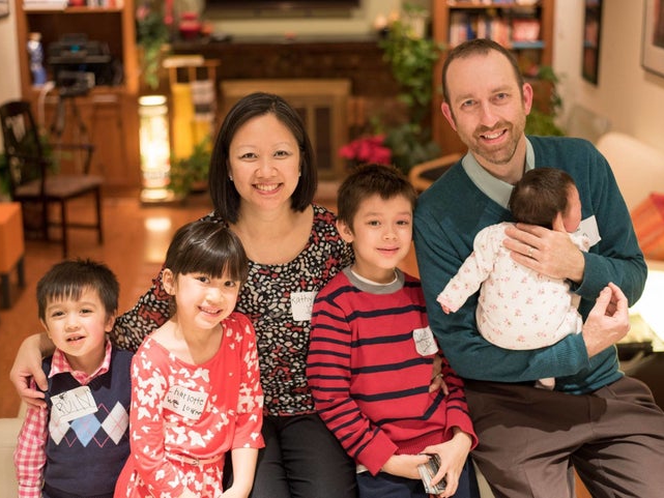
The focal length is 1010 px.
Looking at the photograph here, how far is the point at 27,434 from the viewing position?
2322 millimetres

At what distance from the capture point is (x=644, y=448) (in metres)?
2.35

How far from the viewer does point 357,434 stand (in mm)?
2348

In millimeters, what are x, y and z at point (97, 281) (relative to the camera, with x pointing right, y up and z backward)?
(-542, -74, -2330)

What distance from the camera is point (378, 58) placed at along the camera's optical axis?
7.97m

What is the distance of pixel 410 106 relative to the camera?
7991 mm

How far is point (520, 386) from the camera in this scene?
2.42 m

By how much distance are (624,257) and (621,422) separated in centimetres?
39

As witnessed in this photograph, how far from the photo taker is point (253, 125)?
248cm

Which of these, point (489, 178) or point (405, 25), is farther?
point (405, 25)

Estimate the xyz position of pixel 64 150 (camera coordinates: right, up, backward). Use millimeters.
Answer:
(-2055, 757, -7744)

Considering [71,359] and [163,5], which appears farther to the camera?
[163,5]

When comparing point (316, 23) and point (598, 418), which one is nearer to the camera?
point (598, 418)

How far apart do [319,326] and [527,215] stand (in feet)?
1.82

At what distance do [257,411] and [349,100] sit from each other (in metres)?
5.93

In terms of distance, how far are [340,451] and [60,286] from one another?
77 cm

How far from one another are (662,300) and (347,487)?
176 cm

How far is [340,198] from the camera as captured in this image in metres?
2.49

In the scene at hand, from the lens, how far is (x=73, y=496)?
2310 mm

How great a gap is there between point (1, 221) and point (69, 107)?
7.84ft

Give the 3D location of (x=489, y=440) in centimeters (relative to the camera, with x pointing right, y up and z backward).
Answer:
(38, -46, -240)
